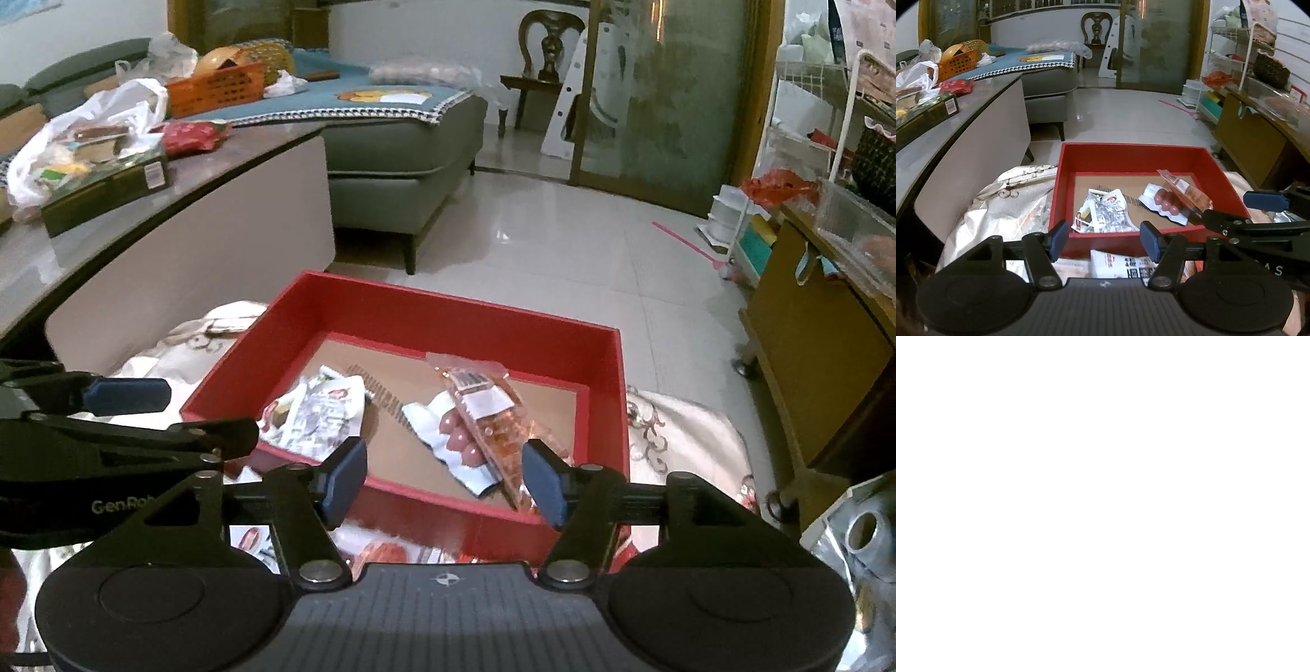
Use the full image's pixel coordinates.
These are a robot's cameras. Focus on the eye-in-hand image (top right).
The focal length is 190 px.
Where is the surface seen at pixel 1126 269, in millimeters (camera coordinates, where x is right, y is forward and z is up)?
(26, 207, -105)

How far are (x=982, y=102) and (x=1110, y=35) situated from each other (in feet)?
6.35

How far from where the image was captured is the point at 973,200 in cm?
33.4

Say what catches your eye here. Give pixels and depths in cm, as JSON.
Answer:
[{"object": "box", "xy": [1130, 158], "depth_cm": 36.0}, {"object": "white packet", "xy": [1111, 212], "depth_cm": 26.7}, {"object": "loose snacks", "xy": [1124, 265], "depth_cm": 21.1}]

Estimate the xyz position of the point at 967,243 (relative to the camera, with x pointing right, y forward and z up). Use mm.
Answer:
(-219, 240, -103)

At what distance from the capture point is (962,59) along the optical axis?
645 mm

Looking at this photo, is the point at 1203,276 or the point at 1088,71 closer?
the point at 1203,276

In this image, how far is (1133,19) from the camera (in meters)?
1.30

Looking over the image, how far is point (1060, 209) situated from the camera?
253 millimetres

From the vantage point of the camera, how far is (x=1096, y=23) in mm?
2099

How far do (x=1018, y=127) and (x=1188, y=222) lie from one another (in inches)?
23.49

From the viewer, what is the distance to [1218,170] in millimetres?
310

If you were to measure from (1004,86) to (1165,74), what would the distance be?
1.65m

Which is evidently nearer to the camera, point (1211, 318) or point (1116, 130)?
point (1211, 318)

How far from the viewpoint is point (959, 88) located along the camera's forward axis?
0.41 m

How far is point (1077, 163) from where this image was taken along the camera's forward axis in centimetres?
36.1

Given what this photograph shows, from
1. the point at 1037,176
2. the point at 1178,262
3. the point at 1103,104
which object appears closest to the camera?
the point at 1178,262

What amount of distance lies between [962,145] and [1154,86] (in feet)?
5.89
